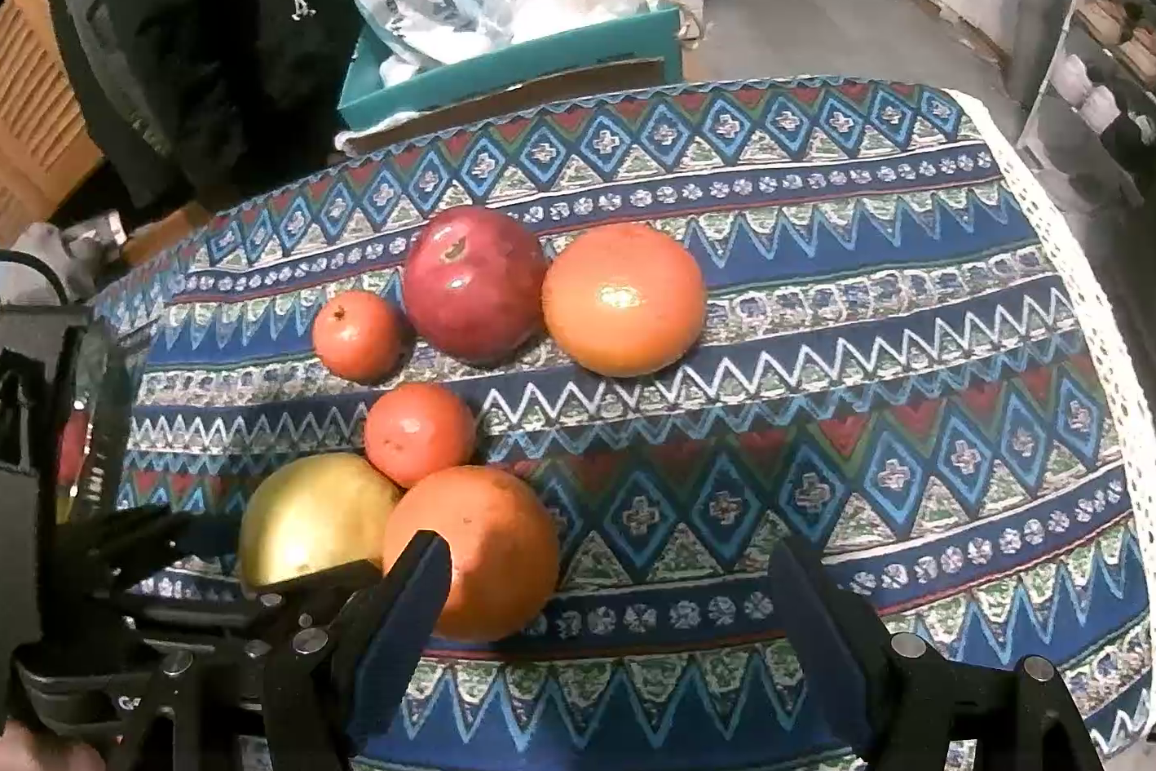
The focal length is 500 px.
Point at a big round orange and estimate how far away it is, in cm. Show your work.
Location: (626, 290)
Endpoints: (543, 300), (705, 300)
Size in pixels = 705 - 543 = 162 px
Real size: about 6.3 cm
Distance from the camera = focal length * real size / size in pixels = 500 * 6.3 / 162 = 19.4 cm
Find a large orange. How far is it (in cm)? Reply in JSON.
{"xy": [499, 530], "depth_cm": 15.5}
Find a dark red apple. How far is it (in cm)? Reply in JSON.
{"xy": [472, 283], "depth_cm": 18.8}
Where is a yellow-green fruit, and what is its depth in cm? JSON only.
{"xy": [323, 511], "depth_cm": 15.8}
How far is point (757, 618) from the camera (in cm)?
17.2
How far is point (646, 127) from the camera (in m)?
0.26
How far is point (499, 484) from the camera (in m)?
0.17
